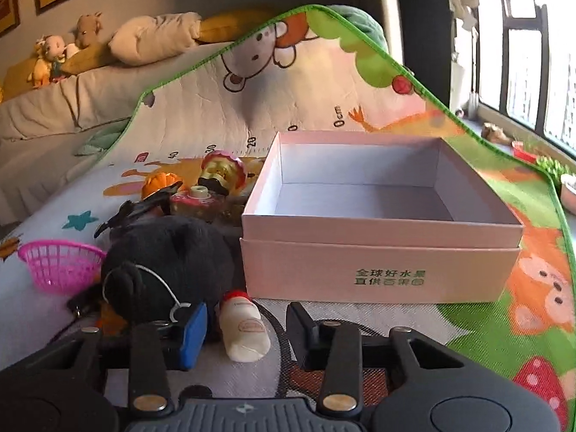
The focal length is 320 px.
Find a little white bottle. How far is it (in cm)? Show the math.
Position in the image: (244, 333)
Opposite edges: (221, 333), (263, 321)
Apparent size = √((263 − 221)² + (333 − 321)²) = 44 px
Physical size ≈ 2.6 cm
Depth = focal length × physical size ÷ apparent size = 320 × 2.6 ÷ 44 = 18.9 cm
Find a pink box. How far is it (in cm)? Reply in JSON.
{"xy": [378, 274], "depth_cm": 19.4}
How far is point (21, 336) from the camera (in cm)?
20.8
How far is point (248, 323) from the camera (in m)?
0.181
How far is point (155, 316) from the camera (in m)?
0.181
